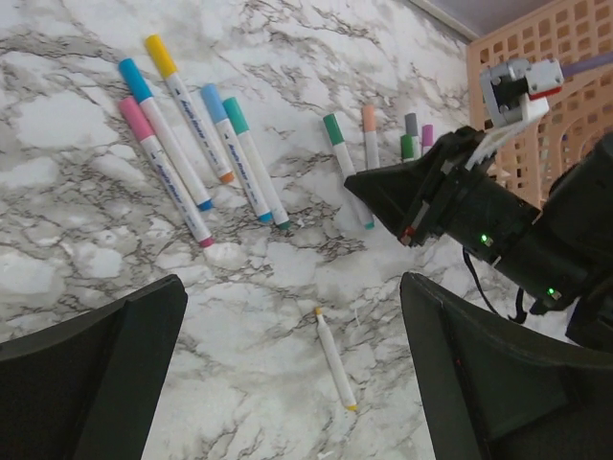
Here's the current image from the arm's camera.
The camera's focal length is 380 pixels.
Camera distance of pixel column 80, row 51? approximately 26.0 cm
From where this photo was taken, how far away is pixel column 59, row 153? approximately 24.8 cm
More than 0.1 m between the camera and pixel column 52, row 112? yes
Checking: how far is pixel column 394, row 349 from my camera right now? approximately 42.7 cm
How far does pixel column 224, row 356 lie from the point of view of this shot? approximately 30.5 cm
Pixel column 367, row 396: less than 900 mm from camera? yes
